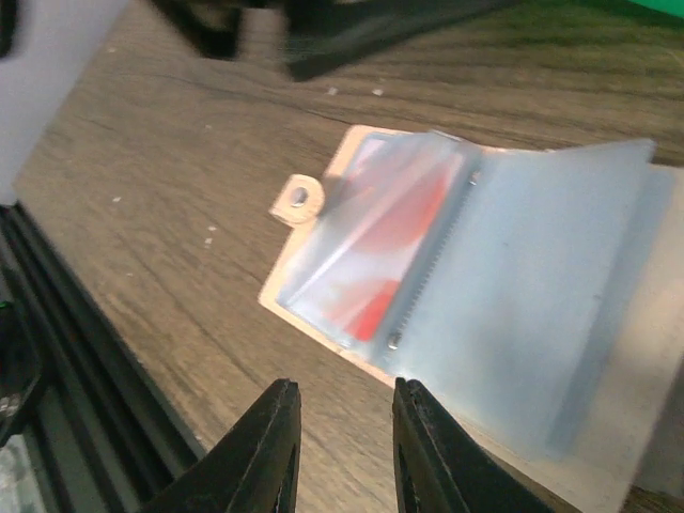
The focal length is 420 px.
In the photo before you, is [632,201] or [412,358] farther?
[412,358]

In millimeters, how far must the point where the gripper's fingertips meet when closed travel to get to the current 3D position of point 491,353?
63

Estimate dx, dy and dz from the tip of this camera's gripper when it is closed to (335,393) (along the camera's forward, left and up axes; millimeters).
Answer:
(77, 4, -22)

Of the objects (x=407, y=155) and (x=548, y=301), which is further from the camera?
(x=407, y=155)

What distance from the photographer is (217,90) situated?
0.32m

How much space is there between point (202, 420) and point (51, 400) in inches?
6.04

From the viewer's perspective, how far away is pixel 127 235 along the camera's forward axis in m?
0.31

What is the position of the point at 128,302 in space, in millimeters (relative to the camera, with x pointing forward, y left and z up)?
(280, 143, -31)

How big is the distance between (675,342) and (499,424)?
0.05m

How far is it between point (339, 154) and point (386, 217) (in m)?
0.06

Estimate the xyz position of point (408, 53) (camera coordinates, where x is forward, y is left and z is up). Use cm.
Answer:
(22.1, -3.7, 10.8)

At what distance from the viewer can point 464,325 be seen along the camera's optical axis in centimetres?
14.5

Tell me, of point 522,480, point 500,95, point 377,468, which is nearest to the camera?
point 522,480

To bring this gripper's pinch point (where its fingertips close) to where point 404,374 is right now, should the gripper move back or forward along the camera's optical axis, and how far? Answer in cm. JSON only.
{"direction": "forward", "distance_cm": 5.8}

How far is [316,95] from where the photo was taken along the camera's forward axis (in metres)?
0.25

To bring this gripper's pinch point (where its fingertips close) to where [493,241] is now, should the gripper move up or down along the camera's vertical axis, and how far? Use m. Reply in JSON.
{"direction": "up", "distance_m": 0.040}

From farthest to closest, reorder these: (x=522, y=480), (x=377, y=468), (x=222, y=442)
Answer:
1. (x=377, y=468)
2. (x=522, y=480)
3. (x=222, y=442)

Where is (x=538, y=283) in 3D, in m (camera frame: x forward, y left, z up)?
(0.136, -0.065, -0.009)

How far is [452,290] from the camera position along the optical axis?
0.499 feet

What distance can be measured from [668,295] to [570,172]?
4.9 centimetres

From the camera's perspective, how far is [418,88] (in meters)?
0.21

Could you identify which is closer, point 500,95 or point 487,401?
point 487,401

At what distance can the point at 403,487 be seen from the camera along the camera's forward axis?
0.265 ft

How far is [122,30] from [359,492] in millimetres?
571

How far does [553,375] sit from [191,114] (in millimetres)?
307

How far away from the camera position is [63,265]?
1.167 ft

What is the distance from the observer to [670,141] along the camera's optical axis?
0.14 m
